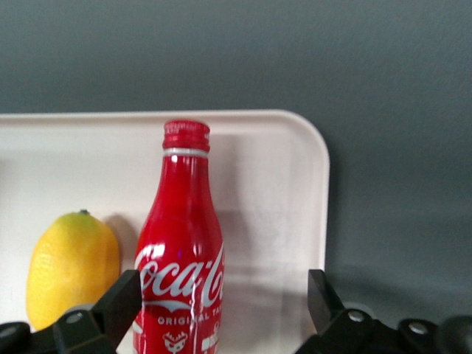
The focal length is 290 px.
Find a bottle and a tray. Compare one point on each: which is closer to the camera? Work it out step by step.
Bottle: pixel (179, 262), depth ≈ 14.5 cm
Tray: pixel (68, 162), depth ≈ 23.7 cm
Comparison: 14.5 < 23.7
Answer: bottle
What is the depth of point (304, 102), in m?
0.20
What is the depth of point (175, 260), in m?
0.14
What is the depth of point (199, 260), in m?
0.15
